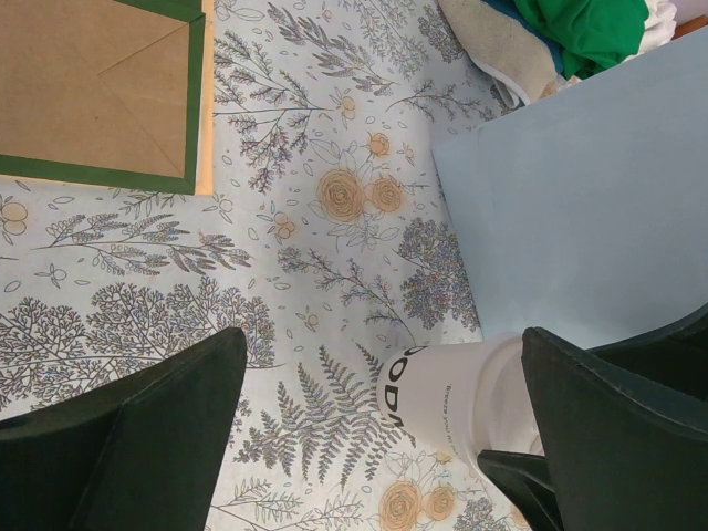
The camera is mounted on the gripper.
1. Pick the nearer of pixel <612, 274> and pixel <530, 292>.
pixel <612, 274>
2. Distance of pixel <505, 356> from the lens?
258mm
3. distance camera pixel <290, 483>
312mm
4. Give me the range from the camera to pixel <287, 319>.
321mm
